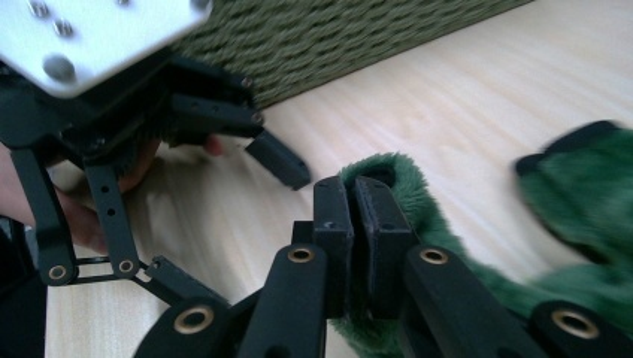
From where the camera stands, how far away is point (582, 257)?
0.515 ft

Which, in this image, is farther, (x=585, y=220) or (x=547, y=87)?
(x=547, y=87)

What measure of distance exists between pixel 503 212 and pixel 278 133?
0.155 m

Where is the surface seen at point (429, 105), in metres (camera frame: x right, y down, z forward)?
(0.084, -0.055, 0.238)

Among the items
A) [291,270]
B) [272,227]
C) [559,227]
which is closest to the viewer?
[291,270]

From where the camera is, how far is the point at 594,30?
0.883 feet

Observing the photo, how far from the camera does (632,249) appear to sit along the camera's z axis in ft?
0.423

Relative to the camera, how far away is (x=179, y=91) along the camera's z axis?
17.5 centimetres

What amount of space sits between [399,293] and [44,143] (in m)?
0.147

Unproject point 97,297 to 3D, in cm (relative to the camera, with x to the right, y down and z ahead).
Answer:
(-12.1, 6.6, 17.9)

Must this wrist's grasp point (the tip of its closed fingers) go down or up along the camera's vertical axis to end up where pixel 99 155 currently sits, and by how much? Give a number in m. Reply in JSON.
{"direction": "up", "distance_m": 0.019}

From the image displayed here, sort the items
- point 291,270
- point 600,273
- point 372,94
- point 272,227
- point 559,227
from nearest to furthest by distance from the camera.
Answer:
point 291,270
point 600,273
point 559,227
point 272,227
point 372,94

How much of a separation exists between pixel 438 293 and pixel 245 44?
206 mm

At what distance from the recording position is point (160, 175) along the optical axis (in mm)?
232

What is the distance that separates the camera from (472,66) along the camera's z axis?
0.261 metres

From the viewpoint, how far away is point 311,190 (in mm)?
205

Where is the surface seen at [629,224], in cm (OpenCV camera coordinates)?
(12.3, 1.7, 12.6)

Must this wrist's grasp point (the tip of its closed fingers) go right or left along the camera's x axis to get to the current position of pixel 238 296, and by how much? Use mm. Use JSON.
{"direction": "left", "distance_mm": 49}

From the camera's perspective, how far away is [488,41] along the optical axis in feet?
0.918

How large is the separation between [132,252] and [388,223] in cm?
11.3

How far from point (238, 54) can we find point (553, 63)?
23.9 centimetres

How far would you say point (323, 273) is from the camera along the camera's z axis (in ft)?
0.216

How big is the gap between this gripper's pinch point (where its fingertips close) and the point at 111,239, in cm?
9.8

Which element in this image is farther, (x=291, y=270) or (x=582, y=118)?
(x=582, y=118)

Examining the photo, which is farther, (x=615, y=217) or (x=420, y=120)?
(x=420, y=120)

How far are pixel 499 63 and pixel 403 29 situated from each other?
0.081 meters

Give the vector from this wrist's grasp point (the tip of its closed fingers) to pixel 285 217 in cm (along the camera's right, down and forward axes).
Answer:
(-2.7, 1.4, 8.3)
